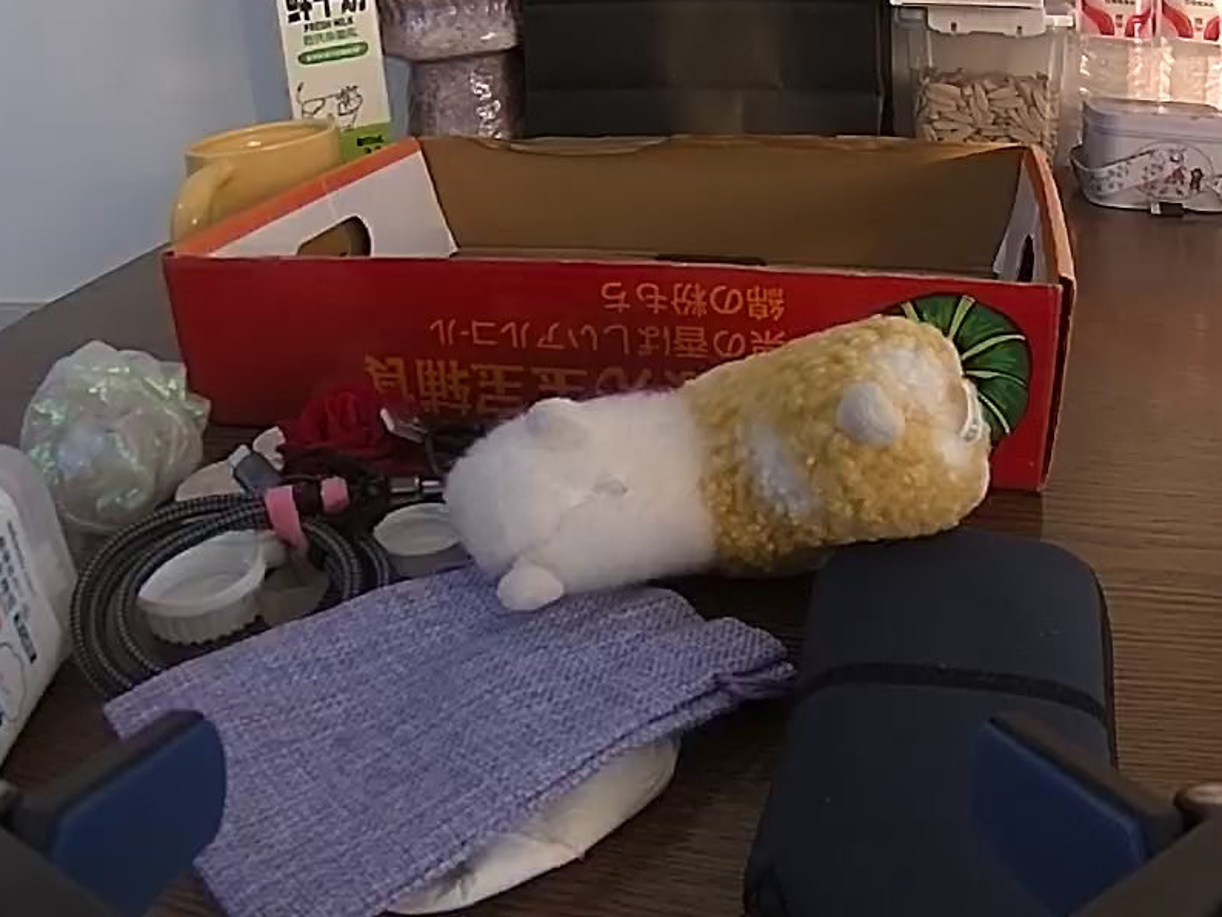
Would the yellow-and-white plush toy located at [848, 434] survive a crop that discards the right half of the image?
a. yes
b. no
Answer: b.
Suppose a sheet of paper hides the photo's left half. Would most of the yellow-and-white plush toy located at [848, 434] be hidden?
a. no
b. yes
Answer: a.
